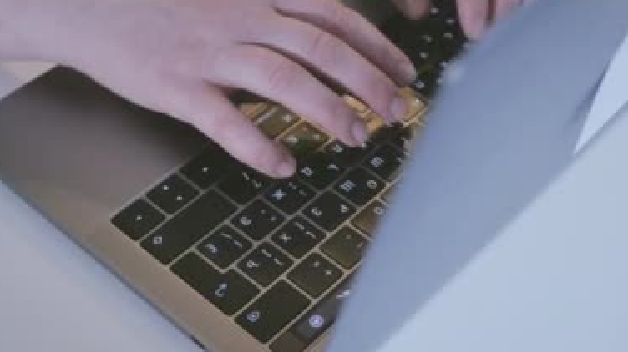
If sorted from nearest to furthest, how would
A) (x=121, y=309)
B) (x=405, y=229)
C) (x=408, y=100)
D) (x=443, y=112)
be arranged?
(x=443, y=112) < (x=405, y=229) < (x=121, y=309) < (x=408, y=100)

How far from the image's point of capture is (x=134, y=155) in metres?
0.53

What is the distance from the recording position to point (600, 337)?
0.48 metres

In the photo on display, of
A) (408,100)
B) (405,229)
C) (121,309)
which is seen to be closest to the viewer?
(405,229)

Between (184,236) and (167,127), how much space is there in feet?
0.27

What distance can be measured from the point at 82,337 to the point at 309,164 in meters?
0.14

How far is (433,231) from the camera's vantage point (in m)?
0.37

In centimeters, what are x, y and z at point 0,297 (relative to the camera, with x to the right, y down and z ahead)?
(-14, 6, 48)

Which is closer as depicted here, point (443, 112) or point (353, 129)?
point (443, 112)

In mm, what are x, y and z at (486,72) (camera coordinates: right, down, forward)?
(47, -28, 275)

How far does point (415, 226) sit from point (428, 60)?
269 millimetres

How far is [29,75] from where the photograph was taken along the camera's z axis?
1.92 ft

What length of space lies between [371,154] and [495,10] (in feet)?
0.43

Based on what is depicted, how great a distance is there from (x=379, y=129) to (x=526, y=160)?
13 cm

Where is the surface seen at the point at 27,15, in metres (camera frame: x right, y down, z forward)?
(-0.15, -0.09, 0.55)

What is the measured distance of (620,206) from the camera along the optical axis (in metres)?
0.54

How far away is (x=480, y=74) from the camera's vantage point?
271 mm

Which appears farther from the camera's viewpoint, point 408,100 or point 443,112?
point 408,100

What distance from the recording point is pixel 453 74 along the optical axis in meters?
0.26

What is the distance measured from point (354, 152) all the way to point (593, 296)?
14 centimetres

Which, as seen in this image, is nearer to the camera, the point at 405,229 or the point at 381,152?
the point at 405,229

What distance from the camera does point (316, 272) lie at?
0.47 m

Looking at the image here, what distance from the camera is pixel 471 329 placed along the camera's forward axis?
1.57 ft
